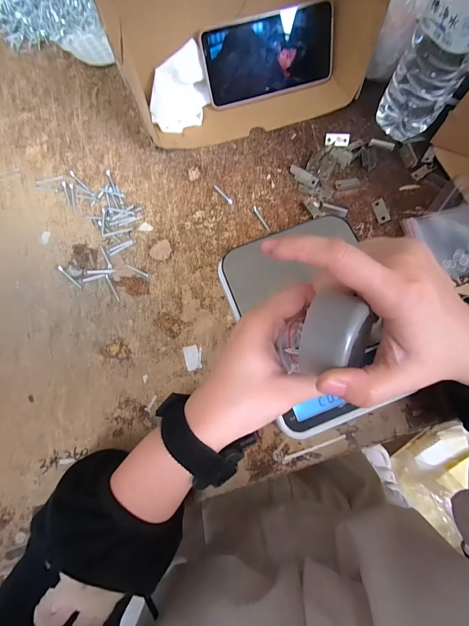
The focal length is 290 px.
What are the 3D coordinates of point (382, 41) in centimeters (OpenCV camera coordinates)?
(16.9, -30.9, 32.5)

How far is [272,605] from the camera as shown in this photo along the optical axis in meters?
0.206

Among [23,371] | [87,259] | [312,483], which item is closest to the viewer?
[23,371]

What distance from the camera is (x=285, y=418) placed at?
261mm

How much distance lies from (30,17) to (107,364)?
53.5cm

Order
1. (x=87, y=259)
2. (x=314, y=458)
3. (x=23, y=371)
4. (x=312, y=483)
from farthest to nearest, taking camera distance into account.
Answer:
(x=312, y=483), (x=87, y=259), (x=23, y=371), (x=314, y=458)

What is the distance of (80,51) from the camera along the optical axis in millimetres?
427

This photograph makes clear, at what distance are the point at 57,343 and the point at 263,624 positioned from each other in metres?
0.292

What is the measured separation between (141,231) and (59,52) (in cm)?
33.3

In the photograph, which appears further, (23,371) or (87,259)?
(87,259)

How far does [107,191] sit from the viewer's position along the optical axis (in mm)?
356

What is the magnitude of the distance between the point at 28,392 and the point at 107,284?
133 millimetres

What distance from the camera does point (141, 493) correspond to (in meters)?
0.202

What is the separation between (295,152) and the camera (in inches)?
14.40

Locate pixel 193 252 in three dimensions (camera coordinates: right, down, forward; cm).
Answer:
(-4.7, -6.9, 33.4)

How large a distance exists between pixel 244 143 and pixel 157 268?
19.9cm

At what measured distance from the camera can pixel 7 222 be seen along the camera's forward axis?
0.353m

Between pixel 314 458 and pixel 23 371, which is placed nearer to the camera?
pixel 314 458

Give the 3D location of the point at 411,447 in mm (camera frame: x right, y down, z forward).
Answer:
(533, 402, 869)

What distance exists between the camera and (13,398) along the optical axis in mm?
296

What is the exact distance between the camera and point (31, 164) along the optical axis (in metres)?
0.374

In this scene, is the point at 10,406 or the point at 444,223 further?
the point at 444,223

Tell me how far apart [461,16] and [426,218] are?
0.564ft
